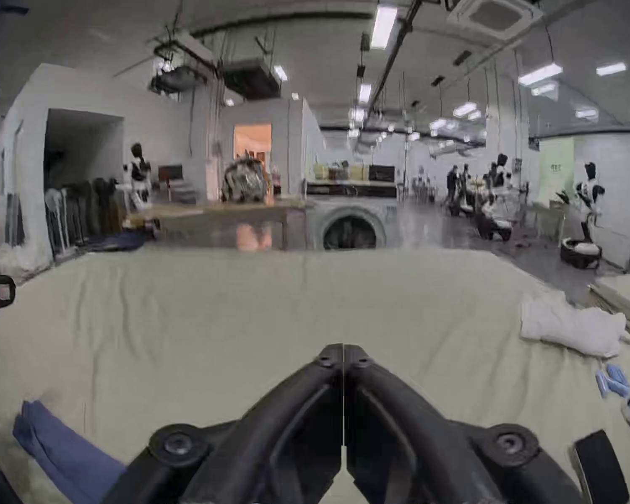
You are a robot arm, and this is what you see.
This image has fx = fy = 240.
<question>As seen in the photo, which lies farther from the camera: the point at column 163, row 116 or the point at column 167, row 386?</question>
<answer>The point at column 163, row 116.</answer>
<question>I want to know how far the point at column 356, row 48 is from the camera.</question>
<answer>About 5.62m.</answer>
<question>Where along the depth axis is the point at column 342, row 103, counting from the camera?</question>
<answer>About 7.26m.</answer>
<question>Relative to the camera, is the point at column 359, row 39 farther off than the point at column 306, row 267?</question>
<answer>Yes.</answer>
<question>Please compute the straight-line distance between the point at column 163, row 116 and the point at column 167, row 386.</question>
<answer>About 6.56m.</answer>
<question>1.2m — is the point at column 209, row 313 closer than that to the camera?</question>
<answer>Yes.</answer>
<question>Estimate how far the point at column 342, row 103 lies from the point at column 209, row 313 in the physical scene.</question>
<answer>About 8.65m.</answer>
